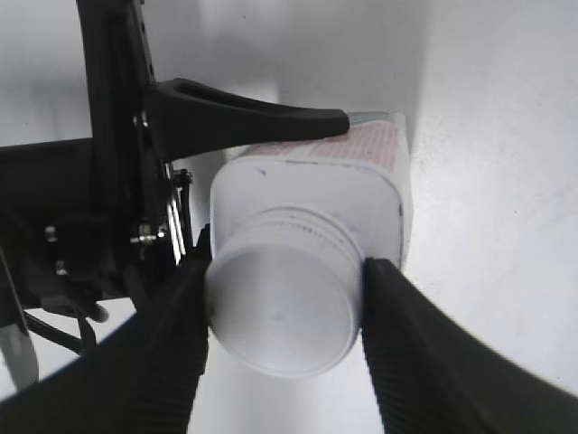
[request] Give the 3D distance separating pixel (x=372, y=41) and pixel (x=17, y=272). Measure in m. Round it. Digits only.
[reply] 0.16
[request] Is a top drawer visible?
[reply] no
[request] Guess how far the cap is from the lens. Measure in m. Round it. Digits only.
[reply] 0.10
